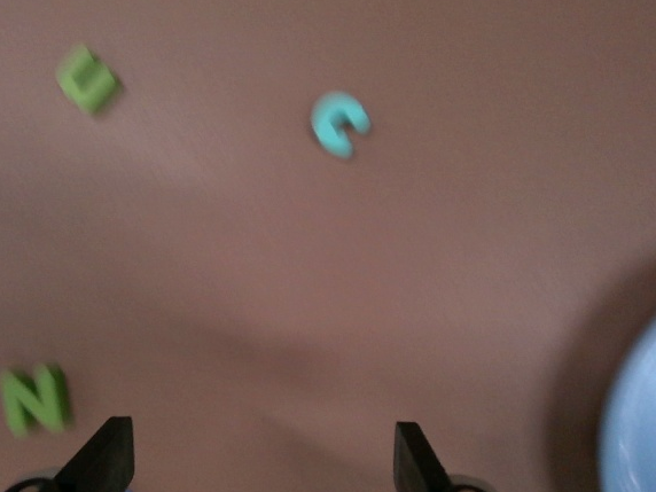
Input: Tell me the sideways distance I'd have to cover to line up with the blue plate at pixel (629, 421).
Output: 16.5cm right
